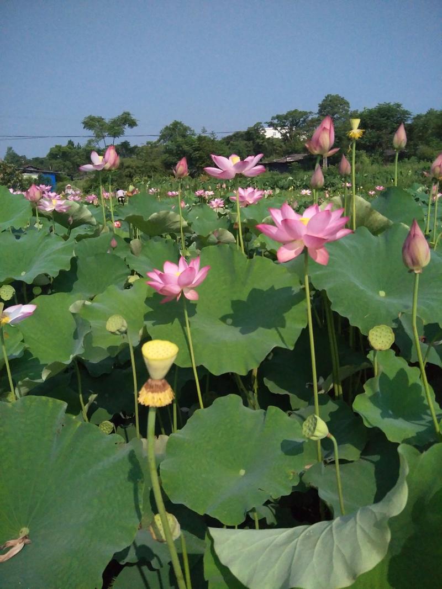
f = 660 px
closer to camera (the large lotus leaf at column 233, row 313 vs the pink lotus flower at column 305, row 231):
The pink lotus flower.
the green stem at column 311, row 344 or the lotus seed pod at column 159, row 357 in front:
The lotus seed pod.
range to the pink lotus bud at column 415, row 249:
4.9 feet.
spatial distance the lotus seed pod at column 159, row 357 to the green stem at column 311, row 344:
2.0 feet.
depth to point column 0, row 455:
5.1 feet.
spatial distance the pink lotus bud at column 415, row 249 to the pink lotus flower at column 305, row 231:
0.8 feet.
